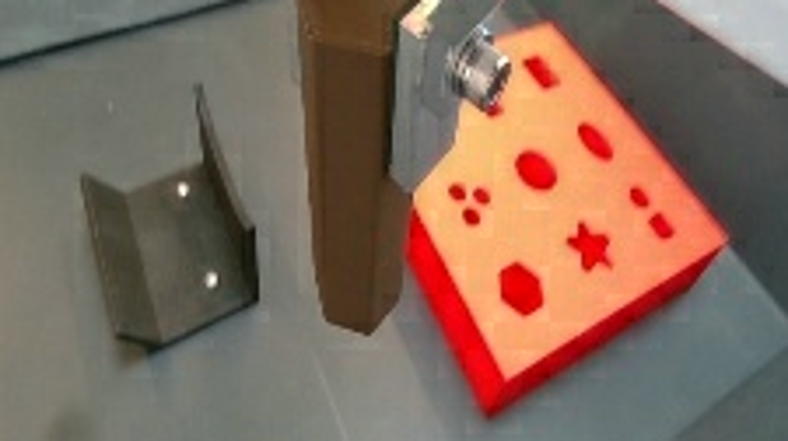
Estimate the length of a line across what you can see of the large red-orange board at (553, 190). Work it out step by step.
Physical size ≈ 23.5 cm
Endpoints: (421, 279), (642, 131)
Size in the image = √((642 - 421)² + (279 - 131)²) = 266 px
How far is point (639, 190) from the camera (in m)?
0.461
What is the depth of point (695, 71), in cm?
51.0
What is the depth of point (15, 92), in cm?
52.0
